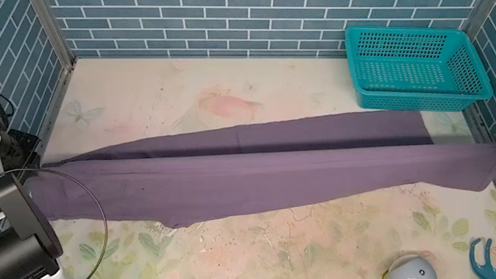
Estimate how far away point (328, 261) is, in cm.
86.0
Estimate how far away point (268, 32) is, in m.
1.19
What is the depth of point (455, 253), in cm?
87.7
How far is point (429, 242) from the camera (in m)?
0.89
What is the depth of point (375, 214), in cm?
92.6
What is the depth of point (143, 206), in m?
0.91
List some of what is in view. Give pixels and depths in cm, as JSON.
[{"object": "teal plastic mesh basket", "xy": [389, 68], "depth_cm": 122.5}]
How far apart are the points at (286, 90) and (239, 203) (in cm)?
38.7
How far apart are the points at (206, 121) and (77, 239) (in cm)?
41.3
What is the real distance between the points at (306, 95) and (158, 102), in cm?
41.3
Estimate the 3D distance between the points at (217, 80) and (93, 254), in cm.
55.6
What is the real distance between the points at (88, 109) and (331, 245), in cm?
72.1
